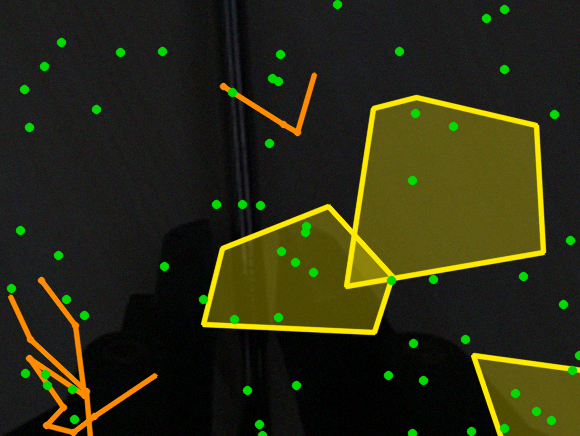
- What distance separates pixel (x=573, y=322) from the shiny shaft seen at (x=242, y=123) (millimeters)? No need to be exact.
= 89
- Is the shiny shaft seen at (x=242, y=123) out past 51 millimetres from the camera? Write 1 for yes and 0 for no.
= 1
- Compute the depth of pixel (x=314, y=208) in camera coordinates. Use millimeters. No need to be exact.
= 124
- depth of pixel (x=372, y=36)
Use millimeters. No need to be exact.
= 128
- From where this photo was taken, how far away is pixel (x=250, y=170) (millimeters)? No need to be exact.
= 111
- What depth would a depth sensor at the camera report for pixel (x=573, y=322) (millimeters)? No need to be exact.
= 136
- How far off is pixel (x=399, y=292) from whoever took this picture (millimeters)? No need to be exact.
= 127
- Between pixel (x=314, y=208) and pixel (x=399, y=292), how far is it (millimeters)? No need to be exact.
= 27
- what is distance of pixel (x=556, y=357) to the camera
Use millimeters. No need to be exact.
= 135
